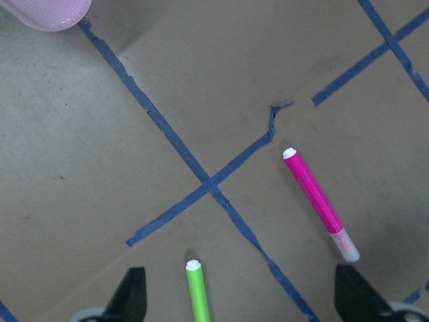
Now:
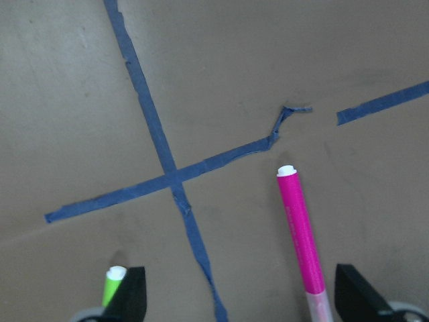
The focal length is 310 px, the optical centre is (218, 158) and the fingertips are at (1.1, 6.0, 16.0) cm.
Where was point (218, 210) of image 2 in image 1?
[249, 197]
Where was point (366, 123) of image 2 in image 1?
[334, 98]
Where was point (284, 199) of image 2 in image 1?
[294, 173]
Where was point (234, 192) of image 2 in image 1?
[257, 180]
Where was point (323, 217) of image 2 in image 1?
[325, 176]
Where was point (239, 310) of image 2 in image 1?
[287, 262]
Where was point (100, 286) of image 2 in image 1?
[184, 279]
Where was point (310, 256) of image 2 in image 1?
[325, 207]
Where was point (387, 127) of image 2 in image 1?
[350, 96]
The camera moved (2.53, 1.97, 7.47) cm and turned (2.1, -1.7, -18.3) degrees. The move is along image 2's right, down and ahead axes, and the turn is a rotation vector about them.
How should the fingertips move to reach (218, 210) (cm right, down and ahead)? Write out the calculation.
In image 1: (249, 197)
Lens distortion: small
With the camera's turn undone = (249, 197) rotated by (-2.1, 1.7, 18.3) degrees = (243, 218)
Disparity in x = 243 − 218 = 25 px
Pixels from centre = 243 − 218 = 25 px
Depth = (focal length × move right − pixels from centre × move ahead) / disparity = (310 × 2.53 − 25 × 7.47) / 25 = (784.3 − 186.75) / 25 = 597.55 / 25 = 23.9 cm
Right of the camera = (x − centre x) × depth / focal length = (218 − 218) × 23.9 / 310 = 0.0 cm
Down from the camera = (y − centre y) × depth / focal length = (210 − 158) × 23.9 / 310 = 4.0 cm
From the fingertips = (right, down, depth) − fingertips = (0.0, 4.0, 23.9) − (1.1, 6.0, 16.0) = (-1.1, -2.0, 7.9) cm
Is that point where the fingertips would close? no
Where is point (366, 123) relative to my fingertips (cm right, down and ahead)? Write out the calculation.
In image 1: (334, 98)
Lens distortion: small
With the camera's turn undone = (334, 98) rotated by (-2.1, 1.7, 18.3) degrees = (355, 150)
Disparity in y = 150 − 123 = 27 px
Pixels from centre = 150 − 158 = -8 px
Depth = (focal length × move down − pixels from centre × move ahead) / disparity = (310 × 1.97 − (-8) × 7.47) / 27 = (610.7 − (-59.76)) / 27 = 670.46 / 27 = 24.8 cm
Right of the camera = (x − centre x) × depth / focal length = (366 − 218) × 24.8 / 310 = 11.8 cm
Down from the camera = (y − centre y) × depth / focal length = (123 − 158) × 24.8 / 310 = -2.8 cm
From the fingertips = (right, down, depth) − fingertips = (11.8, -2.8, 24.8) − (1.1, 6.0, 16.0) = (10.7, -8.8, 8.8) cm
Is that point where the fingertips would close? no
